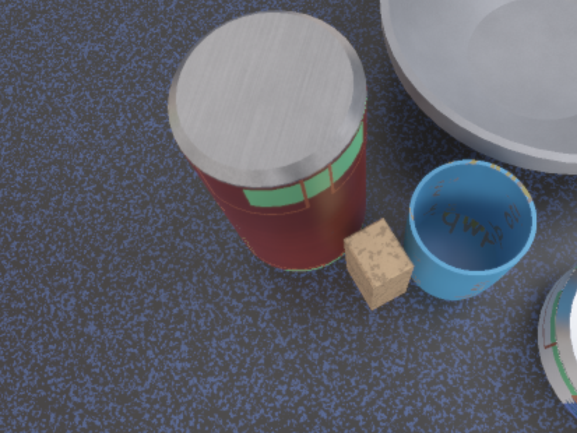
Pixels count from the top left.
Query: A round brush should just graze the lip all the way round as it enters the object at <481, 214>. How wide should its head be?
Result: 4.4 cm
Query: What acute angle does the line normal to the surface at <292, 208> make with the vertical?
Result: 90°
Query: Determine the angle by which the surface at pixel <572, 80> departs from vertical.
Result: 90°
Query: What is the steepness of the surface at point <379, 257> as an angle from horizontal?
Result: 0°
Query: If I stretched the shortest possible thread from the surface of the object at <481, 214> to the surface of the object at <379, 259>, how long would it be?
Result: 0.5 cm
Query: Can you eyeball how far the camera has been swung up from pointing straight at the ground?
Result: 20°
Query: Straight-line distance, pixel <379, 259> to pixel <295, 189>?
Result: 6.5 cm
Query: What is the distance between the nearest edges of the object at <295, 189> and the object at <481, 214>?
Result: 2.0 cm
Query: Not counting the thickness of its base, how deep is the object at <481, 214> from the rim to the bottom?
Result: 5.7 cm
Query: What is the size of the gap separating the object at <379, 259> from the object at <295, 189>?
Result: 0.6 cm
